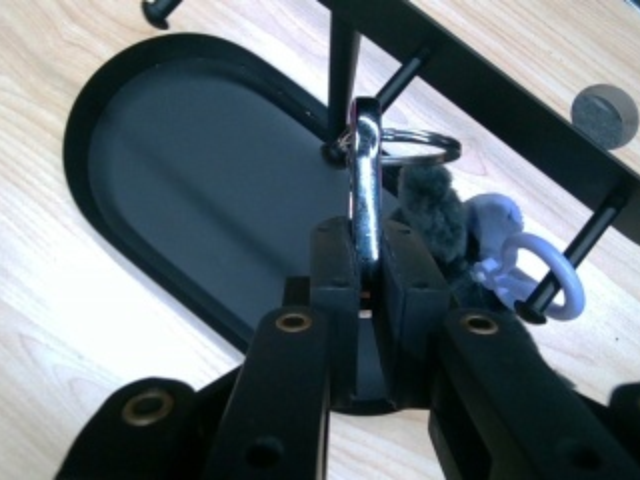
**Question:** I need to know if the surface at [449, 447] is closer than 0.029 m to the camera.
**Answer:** No

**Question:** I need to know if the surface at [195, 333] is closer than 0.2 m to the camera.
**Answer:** No

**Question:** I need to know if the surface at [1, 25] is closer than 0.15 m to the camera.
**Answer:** No

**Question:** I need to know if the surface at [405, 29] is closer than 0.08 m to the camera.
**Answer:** No

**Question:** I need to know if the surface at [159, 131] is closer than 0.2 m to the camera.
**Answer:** No

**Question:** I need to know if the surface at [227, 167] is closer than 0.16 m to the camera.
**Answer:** No

